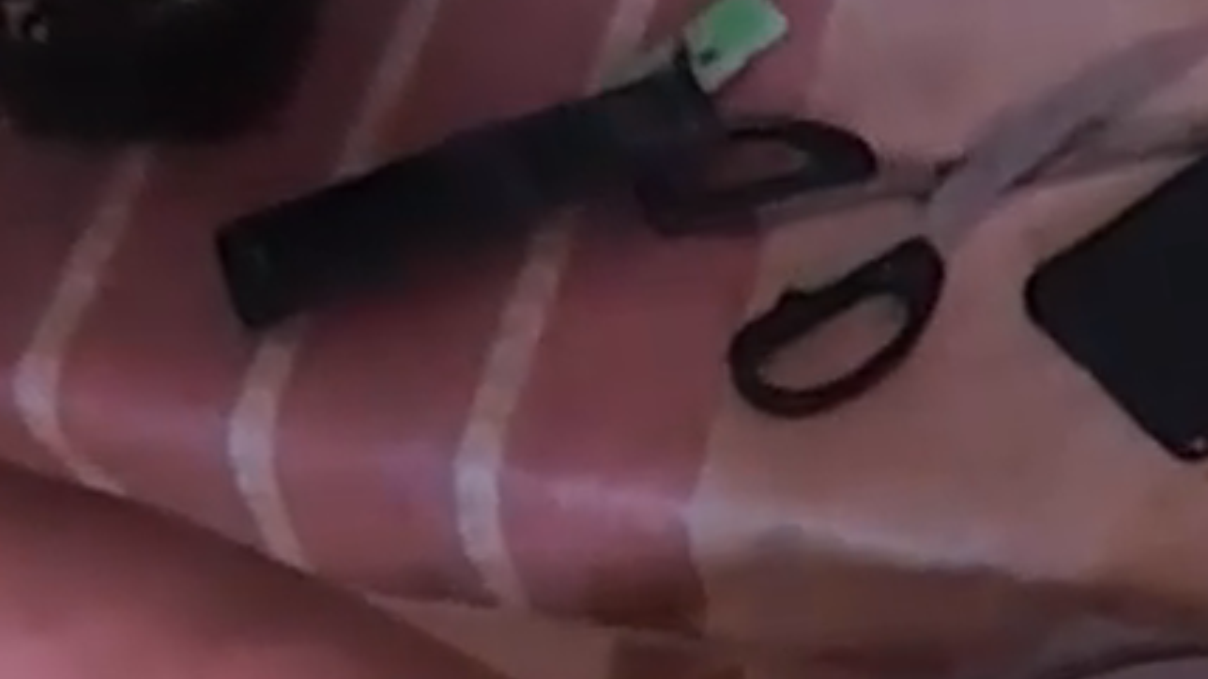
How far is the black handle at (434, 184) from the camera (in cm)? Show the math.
Edge pixels: (224, 289), (711, 101)
Physical span: about 15.3 cm
Span in the image = sqrt((711 - 224)^2 + (289 - 101)^2) = 522 px
Focal length: about 2220 px
Distance from the camera = focal length * physical span / span in the image = 2220 * 15.3 / 522 = 65.1 cm
